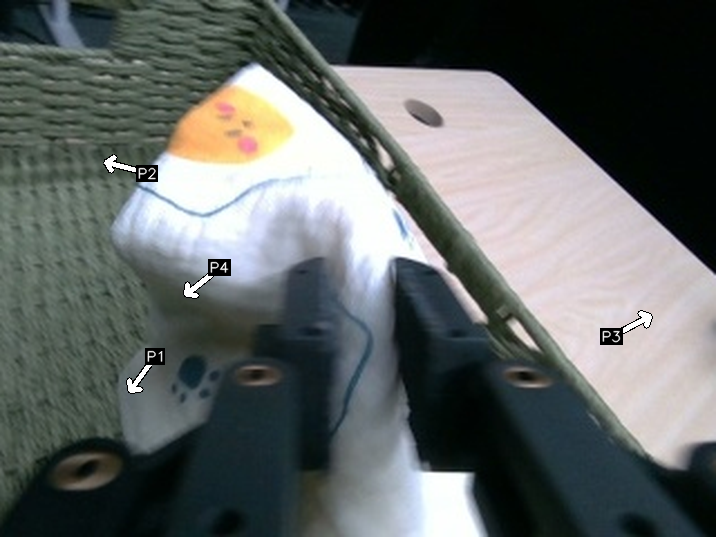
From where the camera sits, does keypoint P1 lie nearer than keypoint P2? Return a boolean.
True
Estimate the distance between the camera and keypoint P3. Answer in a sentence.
Keypoint P3 sits about 48.7cm away.
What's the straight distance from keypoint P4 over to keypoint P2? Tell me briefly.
About 22.4cm.
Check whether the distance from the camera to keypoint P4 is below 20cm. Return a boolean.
True
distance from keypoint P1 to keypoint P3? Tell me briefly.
approx 48.5cm
